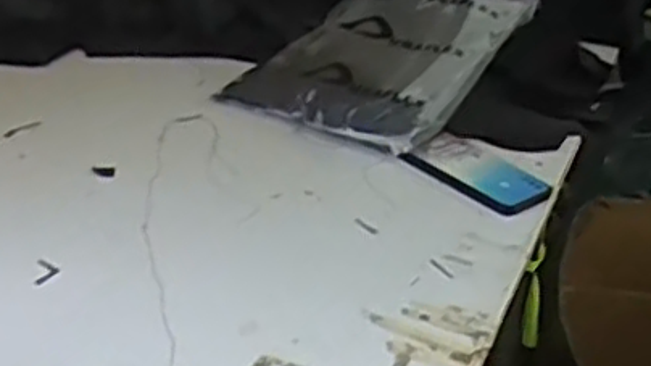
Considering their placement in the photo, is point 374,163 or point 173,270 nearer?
point 173,270

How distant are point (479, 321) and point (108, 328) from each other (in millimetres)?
296

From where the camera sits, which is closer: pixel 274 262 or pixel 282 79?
pixel 274 262

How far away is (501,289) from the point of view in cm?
79.8

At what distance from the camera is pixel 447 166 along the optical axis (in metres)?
0.965

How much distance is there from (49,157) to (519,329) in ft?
2.168

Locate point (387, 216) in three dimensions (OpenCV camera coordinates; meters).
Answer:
(0.059, 0.032, 0.878)

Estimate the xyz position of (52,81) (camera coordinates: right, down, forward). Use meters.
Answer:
(-0.319, -0.119, 1.077)

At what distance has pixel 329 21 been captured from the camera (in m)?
1.123

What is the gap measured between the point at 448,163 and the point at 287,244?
0.752ft

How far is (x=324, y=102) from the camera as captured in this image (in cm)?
100.4

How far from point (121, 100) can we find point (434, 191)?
1.225 feet

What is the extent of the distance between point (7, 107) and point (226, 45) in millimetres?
287

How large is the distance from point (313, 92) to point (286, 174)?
0.133 metres

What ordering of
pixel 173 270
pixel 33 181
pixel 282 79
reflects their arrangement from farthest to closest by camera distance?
1. pixel 282 79
2. pixel 33 181
3. pixel 173 270

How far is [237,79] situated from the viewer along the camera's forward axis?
3.564 feet

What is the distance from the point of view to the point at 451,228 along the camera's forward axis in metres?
0.876

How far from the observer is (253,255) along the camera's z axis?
31.69 inches

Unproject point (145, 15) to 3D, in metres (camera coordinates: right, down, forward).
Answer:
(-0.231, -0.215, 1.183)

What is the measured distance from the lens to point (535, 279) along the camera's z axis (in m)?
1.197

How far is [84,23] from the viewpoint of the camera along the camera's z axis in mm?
1161

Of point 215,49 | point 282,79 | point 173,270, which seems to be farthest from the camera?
point 215,49

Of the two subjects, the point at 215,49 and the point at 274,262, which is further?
the point at 215,49
